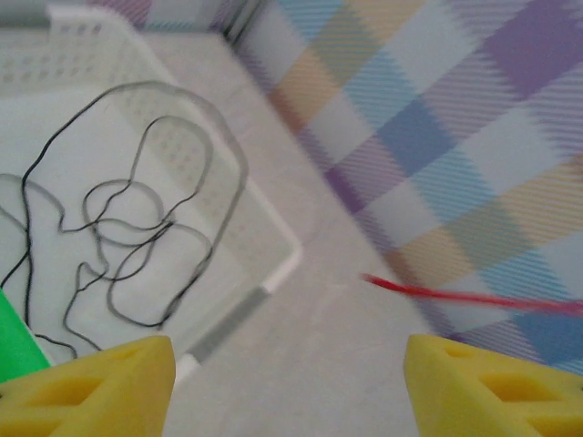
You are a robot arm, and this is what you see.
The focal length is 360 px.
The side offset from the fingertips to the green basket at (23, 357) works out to 12.6 centimetres left.
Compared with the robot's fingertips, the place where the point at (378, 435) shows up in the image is lower.
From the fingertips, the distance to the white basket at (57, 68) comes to 36.9 centimetres.
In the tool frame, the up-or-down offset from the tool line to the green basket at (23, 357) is 6.1 centimetres down.
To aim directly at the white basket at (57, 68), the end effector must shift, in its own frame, up.
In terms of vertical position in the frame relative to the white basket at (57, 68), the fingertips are further down.
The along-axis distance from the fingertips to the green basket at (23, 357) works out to 5.5 centimetres.
